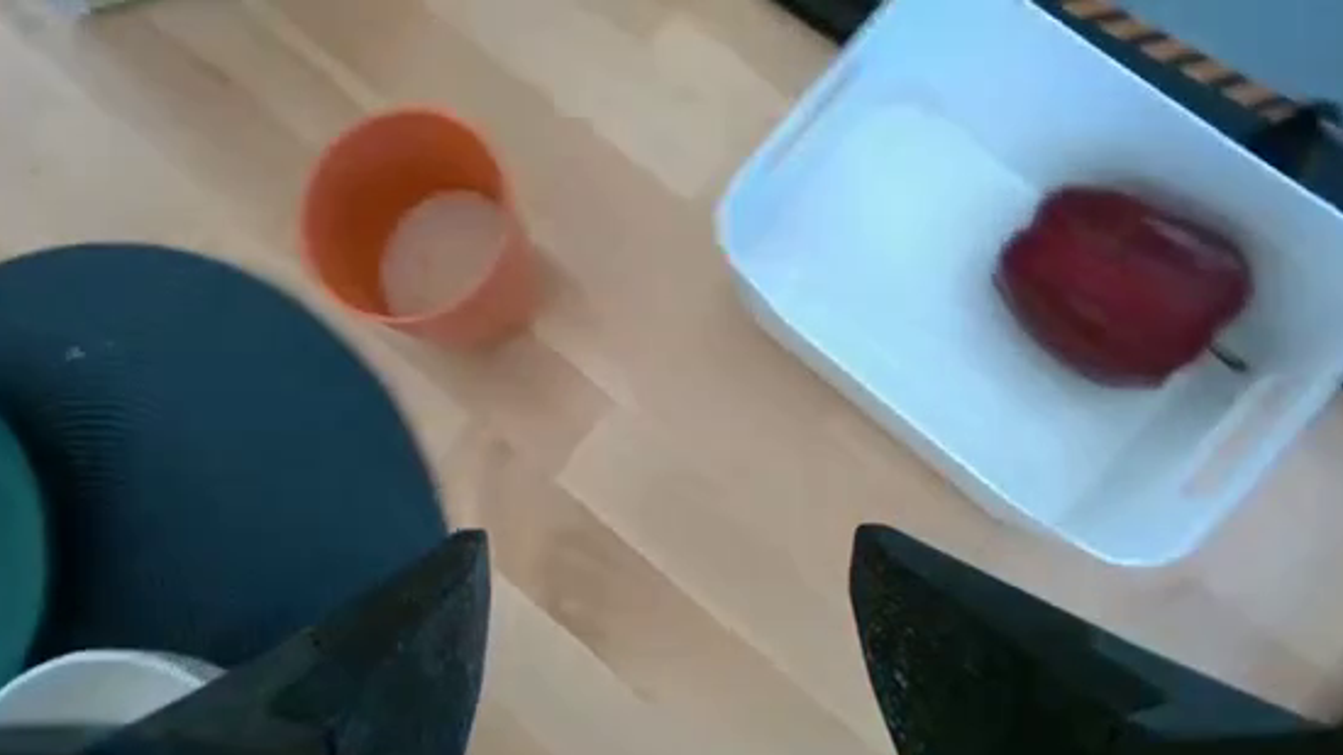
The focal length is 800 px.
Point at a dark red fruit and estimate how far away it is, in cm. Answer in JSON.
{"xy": [1122, 279], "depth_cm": 28.8}
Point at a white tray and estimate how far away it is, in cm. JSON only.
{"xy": [1082, 465], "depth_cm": 33.8}
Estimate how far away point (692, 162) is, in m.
0.375
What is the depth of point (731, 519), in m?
0.359
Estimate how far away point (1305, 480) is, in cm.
32.9
